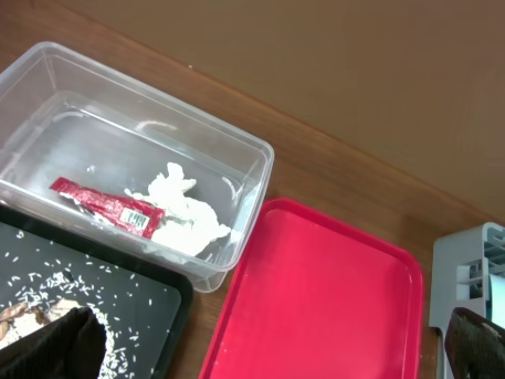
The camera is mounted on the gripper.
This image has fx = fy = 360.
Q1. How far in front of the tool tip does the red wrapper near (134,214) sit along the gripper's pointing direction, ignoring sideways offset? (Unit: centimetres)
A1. The forward distance from the fingertips along the gripper's pointing direction to the red wrapper near (134,214) is 31.9 centimetres.

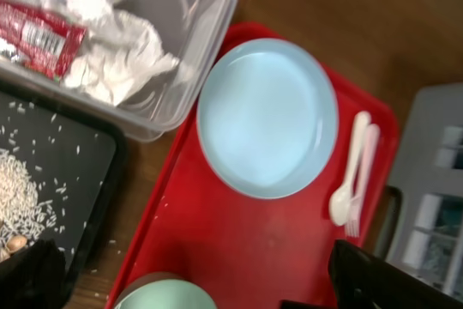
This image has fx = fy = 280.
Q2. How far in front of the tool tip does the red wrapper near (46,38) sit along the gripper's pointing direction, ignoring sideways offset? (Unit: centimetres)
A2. The forward distance from the fingertips along the gripper's pointing direction to the red wrapper near (46,38) is 18.9 centimetres.

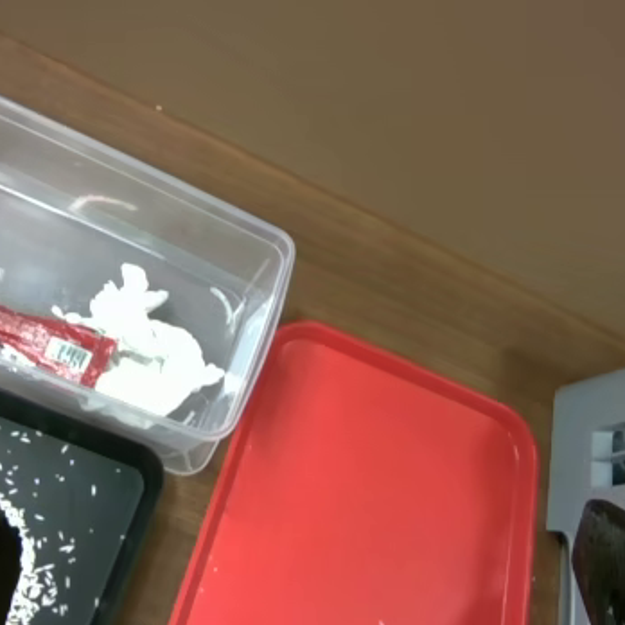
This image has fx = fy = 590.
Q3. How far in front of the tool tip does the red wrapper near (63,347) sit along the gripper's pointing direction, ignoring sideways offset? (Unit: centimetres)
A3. The forward distance from the fingertips along the gripper's pointing direction to the red wrapper near (63,347) is 31.9 centimetres.

